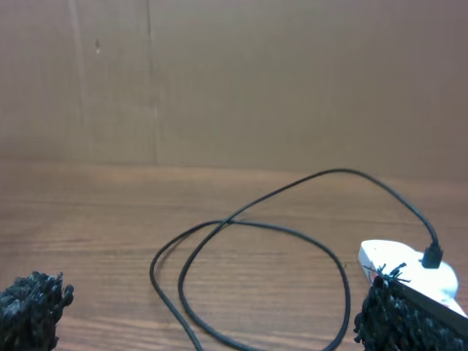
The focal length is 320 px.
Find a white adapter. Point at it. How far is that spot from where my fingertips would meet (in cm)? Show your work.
Where the fingertips would meet: pixel (215, 290), depth ≈ 9.5 cm
White adapter: pixel (432, 282), depth ≈ 28.0 cm
Forward = object depth − fingertip depth = 28.0 − 9.5 = 18.5 cm
Right of the fingertips ≈ 19.3 cm
Down from the fingertips ≈ 6.2 cm
Straight-line distance = √(forward² + right² + down²) = √(18.5² + 19.3² + 6.2²) = 27.4 cm
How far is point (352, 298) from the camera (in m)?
0.338
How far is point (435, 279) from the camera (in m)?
0.283
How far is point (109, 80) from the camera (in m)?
0.595
